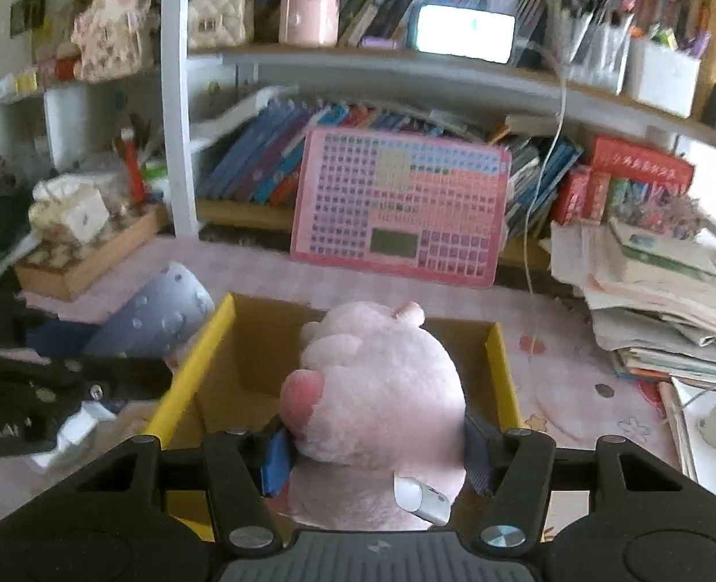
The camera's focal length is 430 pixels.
Who is nearer to the camera, the spot at (253, 195) or the spot at (347, 399)?
The spot at (347, 399).
Need depth of the spot at (249, 365) from the camera. Give it in cm.
39.3 cm.
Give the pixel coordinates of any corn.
Not found.
Of the spot at (286, 213) and the pink plush toy at (379, 382), which lies nearer to the camera?
The pink plush toy at (379, 382).
